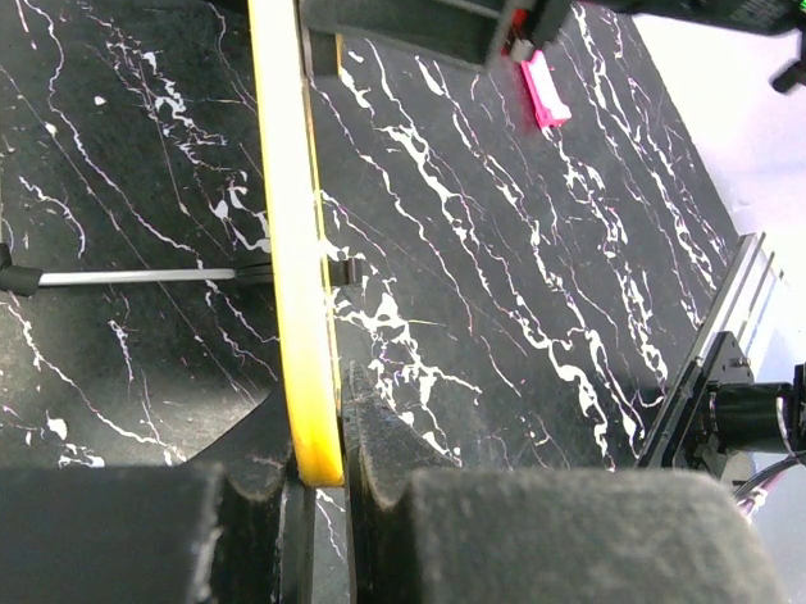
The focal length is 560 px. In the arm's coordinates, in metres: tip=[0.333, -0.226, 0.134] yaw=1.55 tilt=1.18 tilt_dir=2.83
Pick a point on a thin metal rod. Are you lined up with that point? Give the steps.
Thin metal rod: pixel (96, 277)
Spot straight below the gripper: (174, 391)
Gap right in the image ≈ -0.037 m
Gap up in the image ≈ 0.047 m
Image right, in the arm's axes = (cos(yaw), sin(yaw)) = (cos(1.55), sin(1.55)) = (0.021, 1.000)
Image up, in the arm's axes = (-sin(yaw), cos(yaw)) = (-1.000, 0.021)
Move = gap right × image right + gap up × image up = -0.037 × (0.021, 1.000) + 0.047 × (-1.000, 0.021) = (-0.048, -0.036) m
Goal = tip + move = (0.333, -0.226) + (-0.048, -0.036) = (0.285, -0.262) m
Length of the move = √((-0.048)² + (-0.036)²) = 0.060 m
Lined up (within 0.02 m)? 0.060 ≥ 0.02, so no
